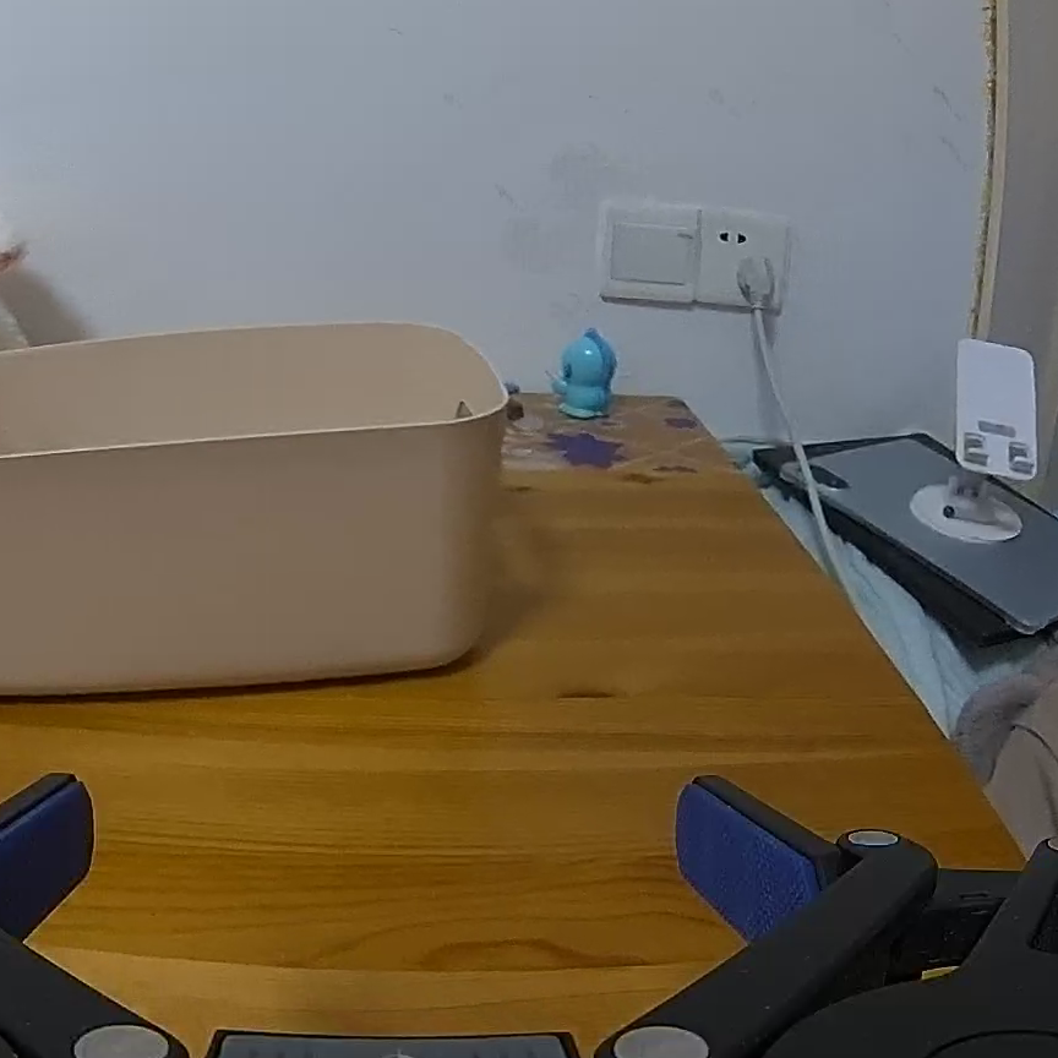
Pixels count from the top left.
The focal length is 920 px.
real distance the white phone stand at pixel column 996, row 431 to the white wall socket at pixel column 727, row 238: 11.7 in.
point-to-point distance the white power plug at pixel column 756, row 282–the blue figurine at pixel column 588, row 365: 7.4 in.
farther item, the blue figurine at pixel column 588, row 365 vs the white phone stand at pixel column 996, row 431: The blue figurine.
